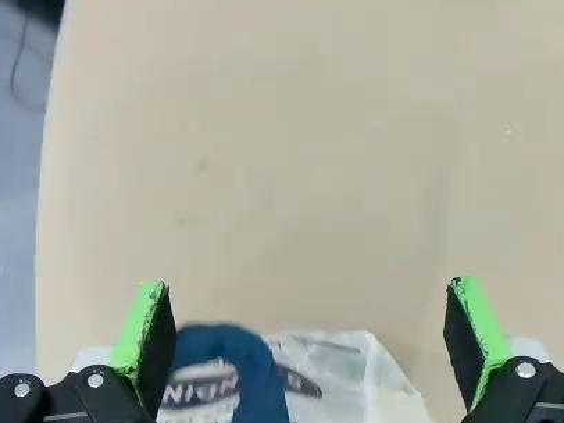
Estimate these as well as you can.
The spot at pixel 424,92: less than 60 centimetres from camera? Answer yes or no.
Yes
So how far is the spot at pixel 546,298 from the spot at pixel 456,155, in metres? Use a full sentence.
The distance separating the spot at pixel 546,298 and the spot at pixel 456,155 is roughly 0.169 metres.
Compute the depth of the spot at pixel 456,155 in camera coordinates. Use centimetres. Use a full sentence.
The range from the camera to the spot at pixel 456,155 is 45.9 centimetres.
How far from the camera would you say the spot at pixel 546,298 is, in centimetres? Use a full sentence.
Looking through the camera, the spot at pixel 546,298 is about 44.4 centimetres away.
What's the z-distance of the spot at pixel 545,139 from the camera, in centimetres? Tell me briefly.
The spot at pixel 545,139 sits 45.2 centimetres from the camera.
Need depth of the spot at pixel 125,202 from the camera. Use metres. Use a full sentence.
In this image, the depth of the spot at pixel 125,202 is roughly 0.487 metres.
